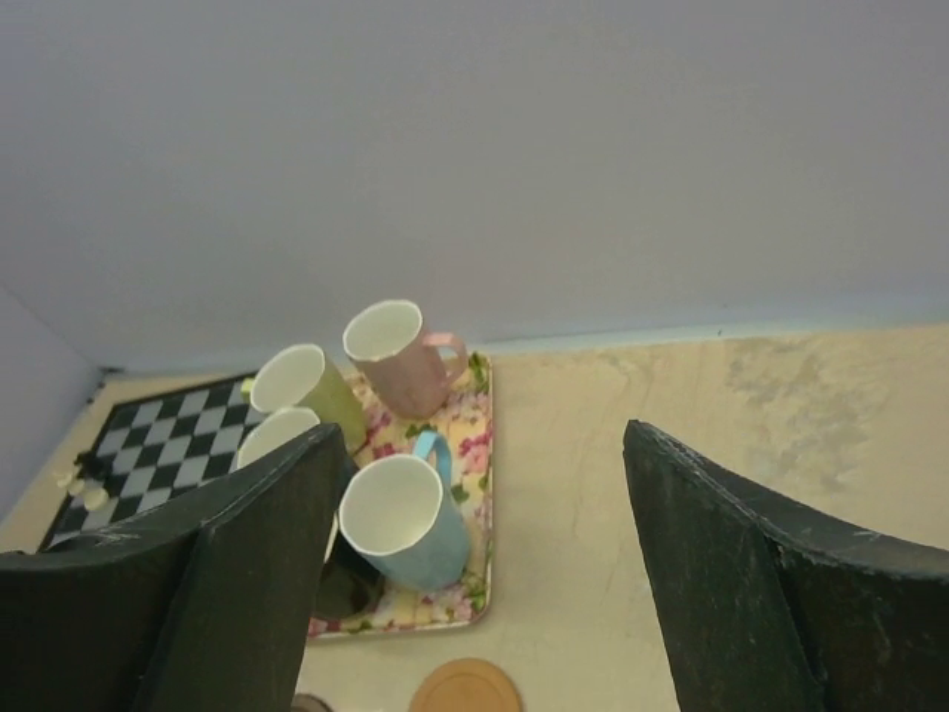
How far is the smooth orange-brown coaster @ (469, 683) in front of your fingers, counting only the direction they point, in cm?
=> 1.4 centimetres
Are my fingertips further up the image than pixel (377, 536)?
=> yes
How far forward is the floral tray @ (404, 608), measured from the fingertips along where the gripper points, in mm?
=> 76 millimetres
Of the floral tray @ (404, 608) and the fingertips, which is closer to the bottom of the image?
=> the floral tray @ (404, 608)
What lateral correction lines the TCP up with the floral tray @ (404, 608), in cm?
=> left 6.9 centimetres
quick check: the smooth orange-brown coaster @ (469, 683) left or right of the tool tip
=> left
